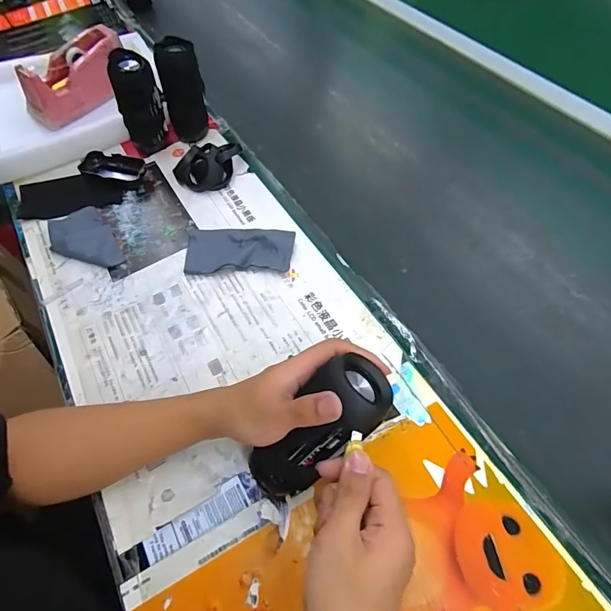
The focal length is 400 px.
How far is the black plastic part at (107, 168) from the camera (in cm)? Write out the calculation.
Opposite edges: (81, 161), (145, 171)
Real span ≈ 10.9 cm
Apparent span = √((145 − 81)² + (171 − 161)²) = 65 px
Distance from the camera = focal length × real span / apparent span = 400 × 10.9 / 65 = 67.1 cm
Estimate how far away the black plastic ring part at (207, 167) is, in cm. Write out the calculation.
Opposite edges: (173, 170), (233, 170)
Real span ≈ 9.6 cm
Apparent span = 233 − 173 = 60 px
Distance from the camera = focal length × real span / apparent span = 400 × 9.6 / 60 = 64.0 cm
